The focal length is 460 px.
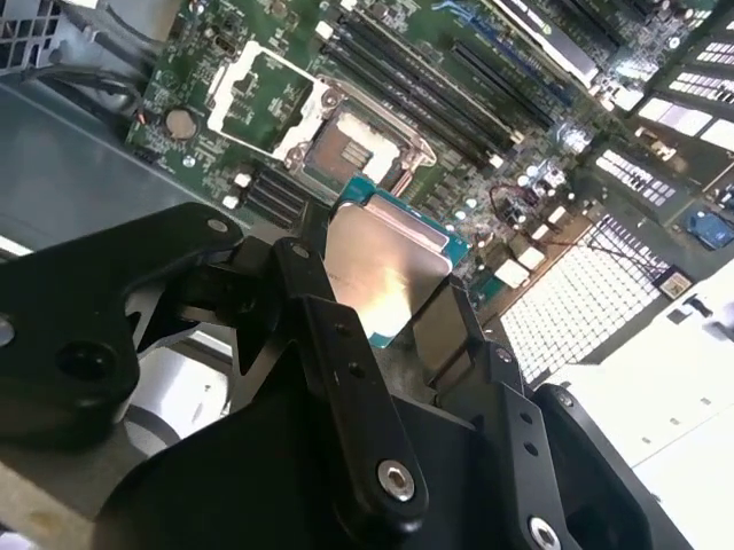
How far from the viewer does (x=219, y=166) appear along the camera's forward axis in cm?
33.5

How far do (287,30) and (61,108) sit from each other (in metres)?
0.171

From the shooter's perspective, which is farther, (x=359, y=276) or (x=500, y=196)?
(x=500, y=196)

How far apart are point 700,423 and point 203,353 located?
570 mm

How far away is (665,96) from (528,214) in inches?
4.52

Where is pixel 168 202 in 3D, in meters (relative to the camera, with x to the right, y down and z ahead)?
(-0.142, -0.052, 0.324)

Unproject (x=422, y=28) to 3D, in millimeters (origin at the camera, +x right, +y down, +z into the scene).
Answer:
(36, -158, 289)

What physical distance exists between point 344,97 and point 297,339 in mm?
259

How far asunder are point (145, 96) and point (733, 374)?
61.9 centimetres

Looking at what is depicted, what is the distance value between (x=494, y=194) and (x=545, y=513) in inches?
11.93

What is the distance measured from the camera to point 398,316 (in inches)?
6.13

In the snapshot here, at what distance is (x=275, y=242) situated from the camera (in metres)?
0.113

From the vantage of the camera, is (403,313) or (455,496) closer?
(455,496)

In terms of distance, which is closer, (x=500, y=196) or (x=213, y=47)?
(x=213, y=47)

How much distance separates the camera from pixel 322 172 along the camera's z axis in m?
0.336

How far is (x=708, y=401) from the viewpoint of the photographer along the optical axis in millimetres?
506

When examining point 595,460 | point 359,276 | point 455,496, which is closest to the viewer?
point 455,496

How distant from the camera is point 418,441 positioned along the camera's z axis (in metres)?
0.079

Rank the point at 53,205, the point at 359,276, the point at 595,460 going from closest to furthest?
the point at 595,460 → the point at 359,276 → the point at 53,205

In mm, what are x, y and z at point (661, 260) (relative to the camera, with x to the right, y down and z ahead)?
(167, -8, 254)

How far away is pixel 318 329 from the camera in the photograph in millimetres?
83

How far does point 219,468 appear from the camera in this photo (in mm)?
61

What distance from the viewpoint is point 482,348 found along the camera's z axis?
119mm
